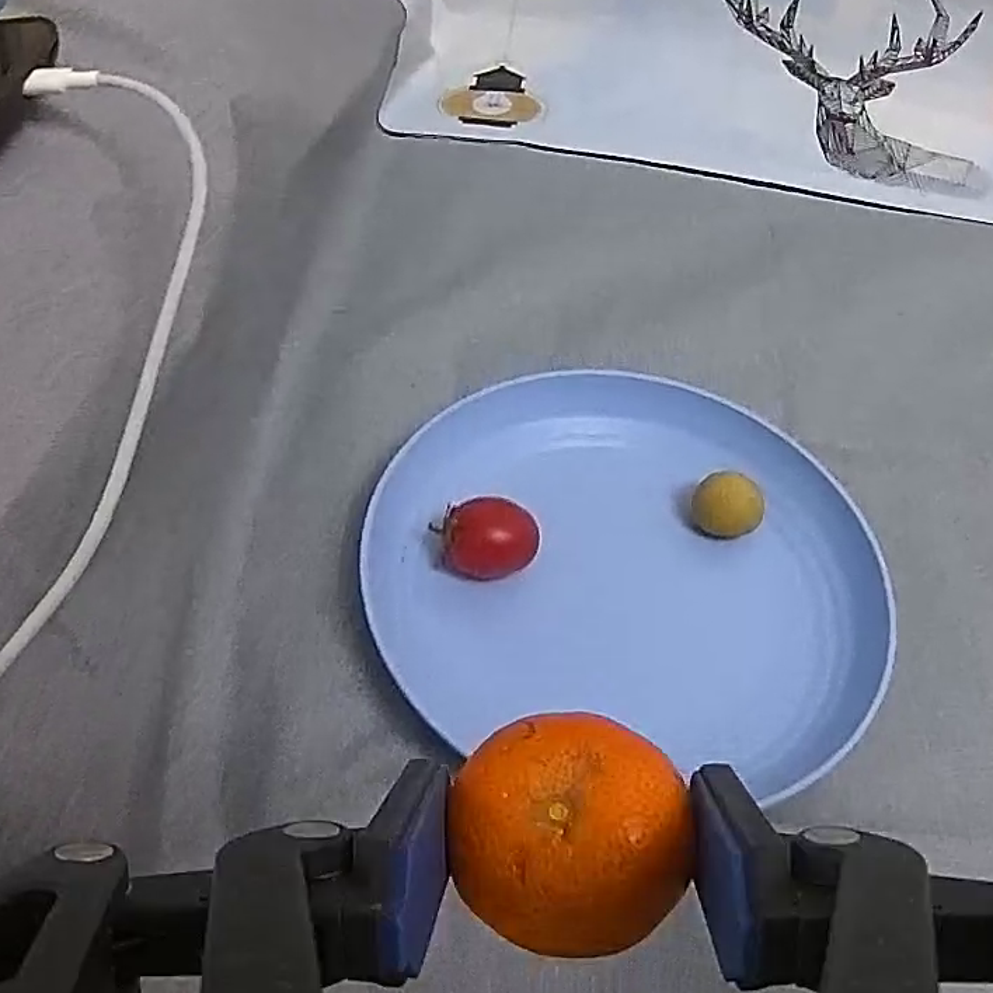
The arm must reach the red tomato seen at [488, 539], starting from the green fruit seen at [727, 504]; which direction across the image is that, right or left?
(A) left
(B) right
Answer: (A) left
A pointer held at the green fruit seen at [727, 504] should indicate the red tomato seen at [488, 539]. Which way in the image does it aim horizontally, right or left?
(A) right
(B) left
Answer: (B) left
